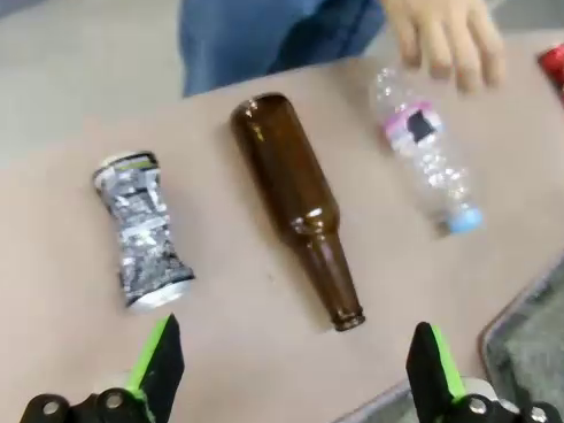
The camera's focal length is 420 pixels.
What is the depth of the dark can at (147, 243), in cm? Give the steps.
Actual size ~ 11.0 cm
Endpoints: (122, 155), (164, 303)
Size in the image = sqrt((164 - 122)**2 + (303 - 155)**2) = 154 px
Distance from the camera = focal length * actual size / size in the image = 420 * 11.0 / 154 = 30.0 cm
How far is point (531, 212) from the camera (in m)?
0.436
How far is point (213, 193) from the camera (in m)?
0.345
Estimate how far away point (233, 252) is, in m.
0.337
